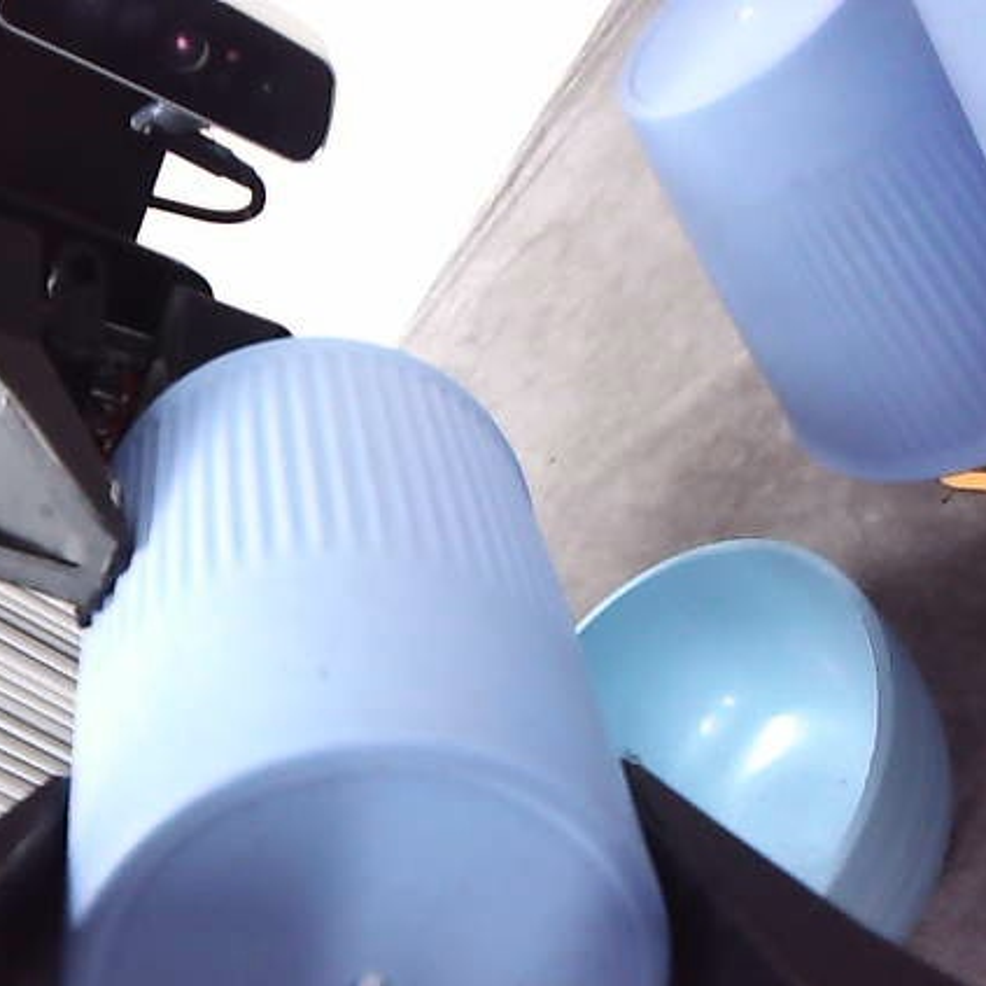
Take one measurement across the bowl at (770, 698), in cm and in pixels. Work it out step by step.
Actual size ~ 9.9 cm
Edges: (625, 586), (949, 818)
Apparent size = sqrt((949 - 625)**2 + (818 - 586)**2) = 398 px
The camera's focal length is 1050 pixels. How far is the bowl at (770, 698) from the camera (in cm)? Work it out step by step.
Depth = focal length * actual size / apparent size = 1050 * 9.9 / 398 = 26.1 cm
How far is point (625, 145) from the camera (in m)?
0.64
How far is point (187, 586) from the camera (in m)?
0.10
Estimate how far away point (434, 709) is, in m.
0.09
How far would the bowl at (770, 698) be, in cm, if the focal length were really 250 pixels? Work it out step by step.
Depth = focal length * actual size / apparent size = 250 * 9.9 / 398 = 6.2 cm
